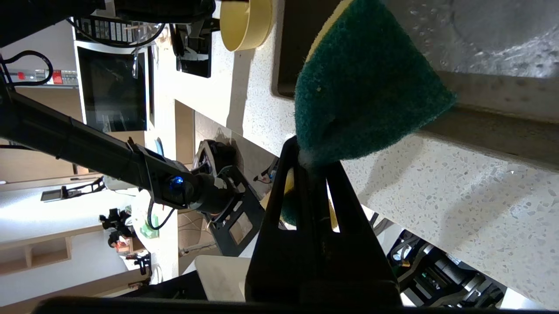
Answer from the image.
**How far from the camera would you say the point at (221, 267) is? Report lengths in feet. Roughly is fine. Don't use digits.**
One foot

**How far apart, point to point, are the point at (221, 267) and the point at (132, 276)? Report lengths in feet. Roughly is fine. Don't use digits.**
Eleven feet

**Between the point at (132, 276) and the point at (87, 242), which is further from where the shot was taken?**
The point at (87, 242)

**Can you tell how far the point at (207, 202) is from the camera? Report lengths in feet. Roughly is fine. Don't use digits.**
Two feet

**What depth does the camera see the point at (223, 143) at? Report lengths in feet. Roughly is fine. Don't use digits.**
Nine feet

